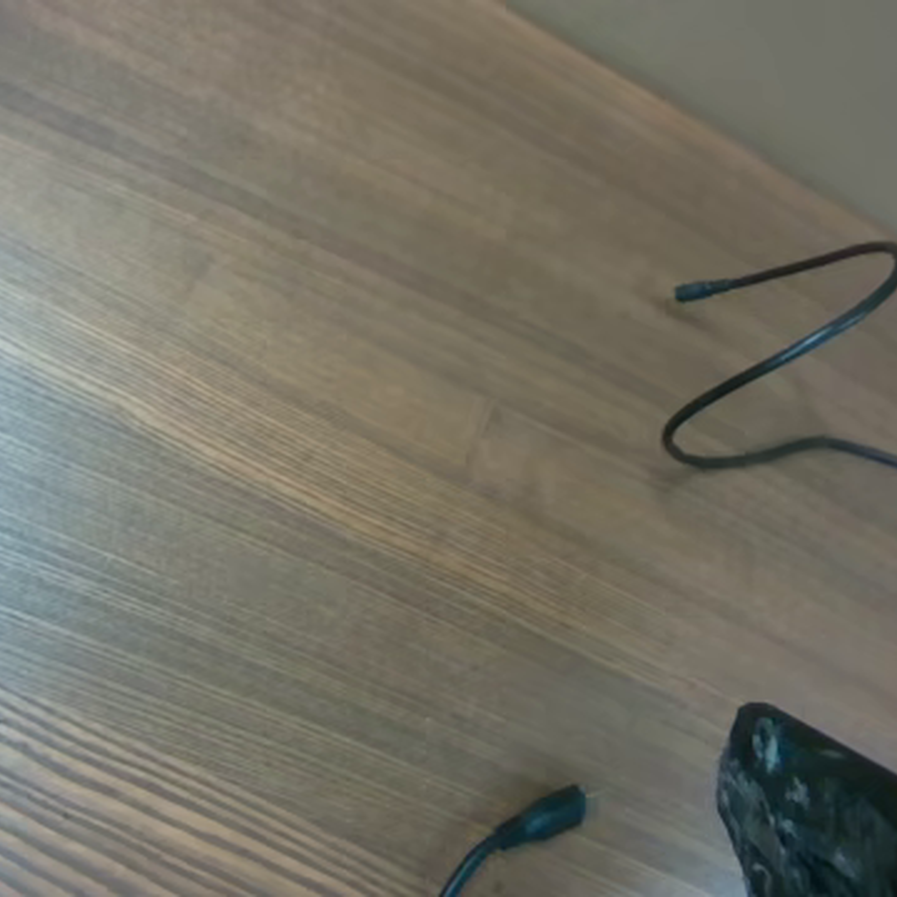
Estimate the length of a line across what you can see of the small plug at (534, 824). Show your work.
Actual size ≈ 4.6 cm
Edges: (494, 845), (587, 798)
Size in pixels = √((587 - 494)² + (845 - 798)²) = 104 px
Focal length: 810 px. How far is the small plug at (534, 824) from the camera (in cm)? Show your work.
Depth = focal length · actual size / size in pixels = 810 · 4.6 / 104 = 35.8 cm
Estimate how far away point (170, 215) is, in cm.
41.2
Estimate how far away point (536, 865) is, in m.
0.36
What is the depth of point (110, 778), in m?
0.32
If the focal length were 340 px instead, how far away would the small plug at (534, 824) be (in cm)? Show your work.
Depth = focal length · actual size / size in pixels = 340 · 4.6 / 104 = 15.0 cm
